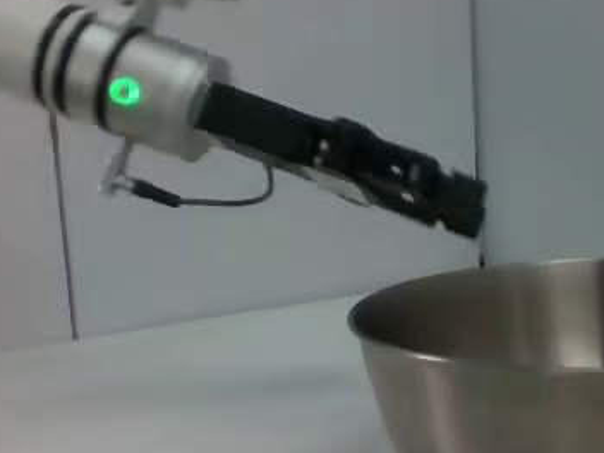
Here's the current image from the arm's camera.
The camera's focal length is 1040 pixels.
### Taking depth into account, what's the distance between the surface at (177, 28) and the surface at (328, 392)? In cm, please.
35.1 centimetres

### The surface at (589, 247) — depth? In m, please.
0.859 metres

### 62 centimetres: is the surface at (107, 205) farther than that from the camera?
Yes

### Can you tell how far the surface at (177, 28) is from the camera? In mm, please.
847 millimetres

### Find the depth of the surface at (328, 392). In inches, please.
25.3 inches

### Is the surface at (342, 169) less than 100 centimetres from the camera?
Yes

